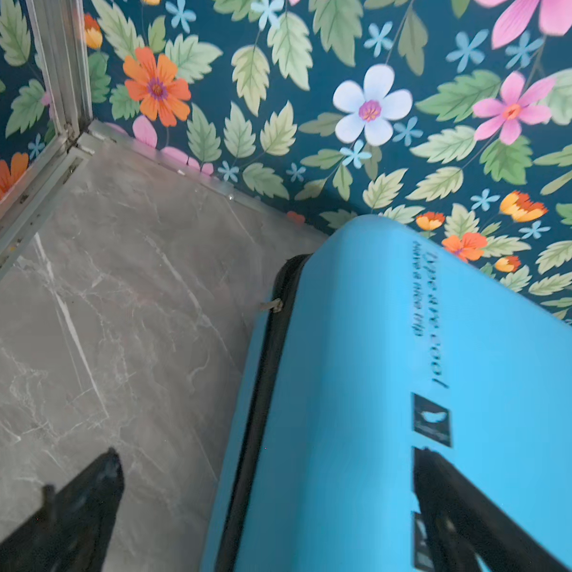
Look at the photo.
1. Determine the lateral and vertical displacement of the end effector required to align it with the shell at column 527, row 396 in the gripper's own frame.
174 mm to the right / 69 mm down
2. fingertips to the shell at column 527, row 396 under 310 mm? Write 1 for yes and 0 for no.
1
